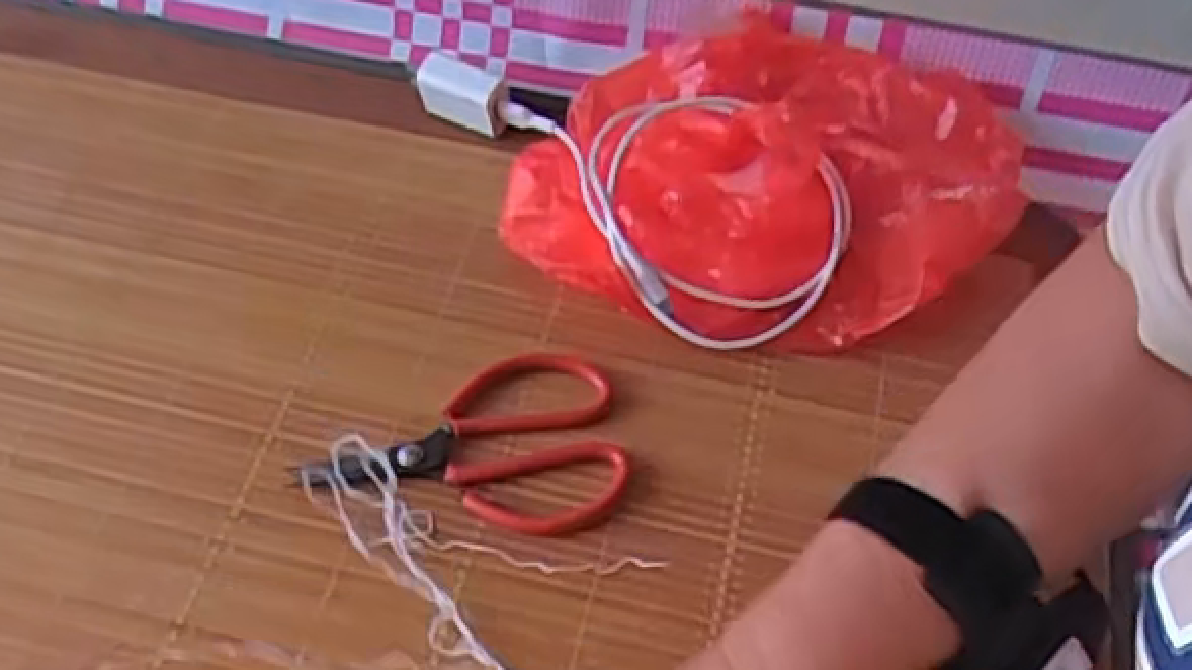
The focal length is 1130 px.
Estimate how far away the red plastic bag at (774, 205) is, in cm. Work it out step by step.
Edge pixels: (565, 119), (1004, 242)
Actual size ≈ 24.1 cm
Apparent size = √((1004 - 565)² + (242 - 119)²) = 456 px
Distance = focal length × actual size / apparent size = 1130 × 24.1 / 456 = 59.7 cm
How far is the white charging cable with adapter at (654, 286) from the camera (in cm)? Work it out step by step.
Edge pixels: (437, 51), (761, 347)
Actual size ≈ 24.0 cm
Apparent size = √((761 - 437)² + (347 - 51)²) = 439 px
Distance = focal length × actual size / apparent size = 1130 × 24.0 / 439 = 61.8 cm
